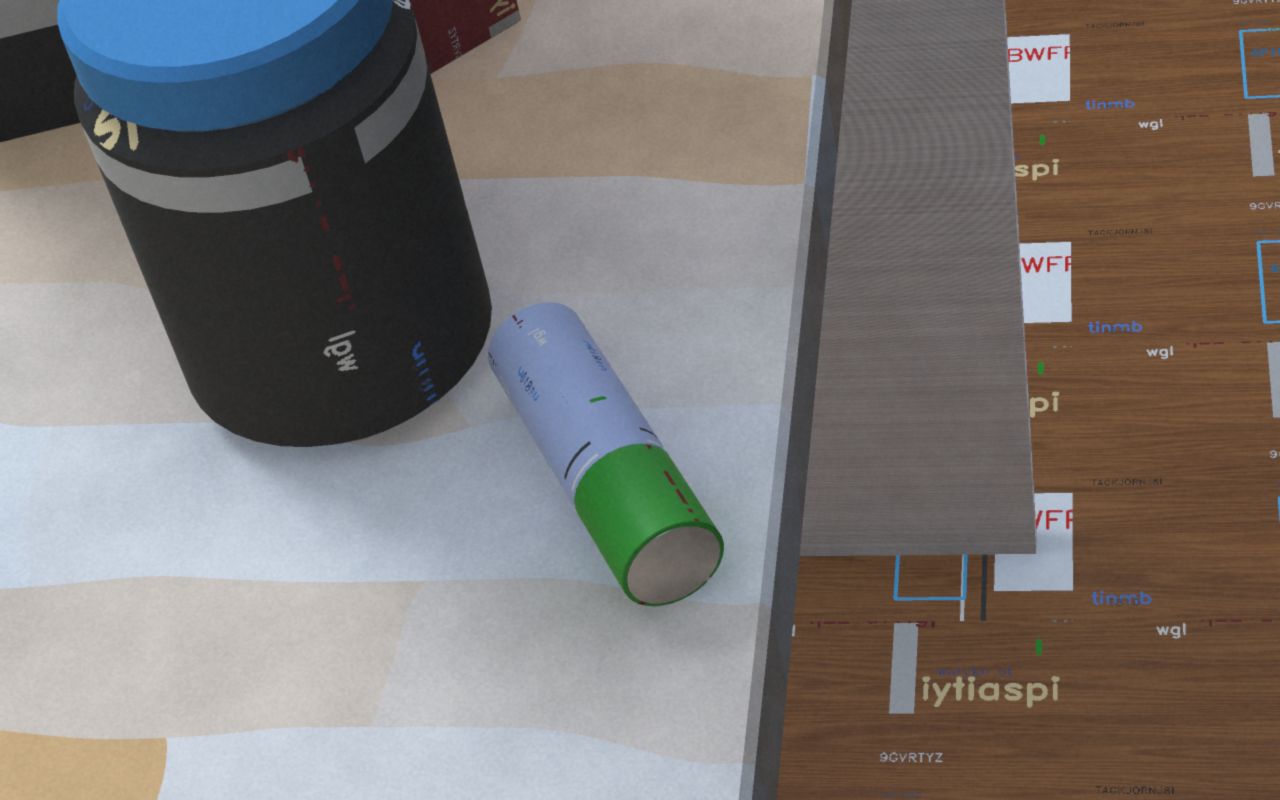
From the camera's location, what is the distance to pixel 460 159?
56.3cm

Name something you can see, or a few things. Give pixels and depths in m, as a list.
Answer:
- battery [605,456]: 0.461 m

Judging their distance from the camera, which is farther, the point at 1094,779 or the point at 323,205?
the point at 1094,779

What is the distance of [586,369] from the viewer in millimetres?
479

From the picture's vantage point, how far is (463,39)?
1.928ft

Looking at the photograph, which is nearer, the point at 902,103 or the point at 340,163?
the point at 340,163

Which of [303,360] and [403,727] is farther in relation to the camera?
[303,360]

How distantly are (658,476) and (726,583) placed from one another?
0.025 metres

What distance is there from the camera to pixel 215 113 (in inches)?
17.23

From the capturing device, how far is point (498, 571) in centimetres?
47.3

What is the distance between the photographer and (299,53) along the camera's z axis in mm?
435

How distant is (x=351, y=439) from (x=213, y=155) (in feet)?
0.250

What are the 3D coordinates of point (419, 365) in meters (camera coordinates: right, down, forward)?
(-0.045, -0.007, 0.491)

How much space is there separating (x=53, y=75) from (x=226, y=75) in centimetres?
16.8

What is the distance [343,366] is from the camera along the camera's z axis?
48.1 centimetres

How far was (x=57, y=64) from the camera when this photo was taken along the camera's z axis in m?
0.582

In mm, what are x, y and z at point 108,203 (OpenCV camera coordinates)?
(-125, -46, 572)

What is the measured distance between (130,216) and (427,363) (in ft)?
0.219
